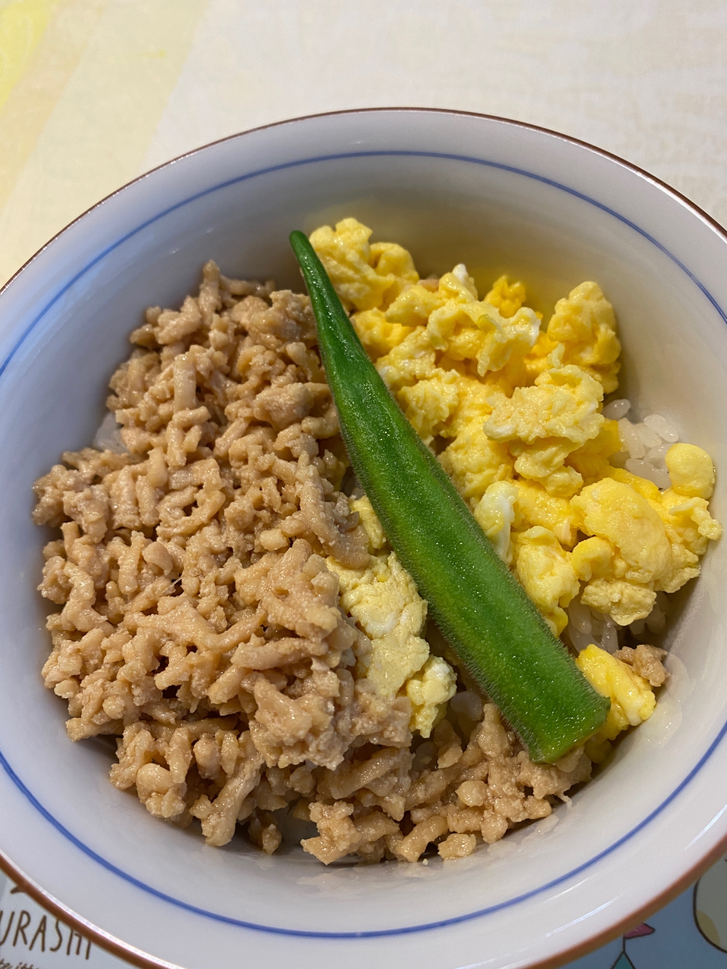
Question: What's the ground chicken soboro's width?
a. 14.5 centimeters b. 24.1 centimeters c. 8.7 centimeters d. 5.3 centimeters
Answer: d

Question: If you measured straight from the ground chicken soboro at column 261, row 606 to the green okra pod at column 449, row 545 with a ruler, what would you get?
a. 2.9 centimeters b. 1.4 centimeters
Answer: a

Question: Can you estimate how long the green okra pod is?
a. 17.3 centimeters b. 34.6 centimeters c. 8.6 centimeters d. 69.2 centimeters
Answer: c

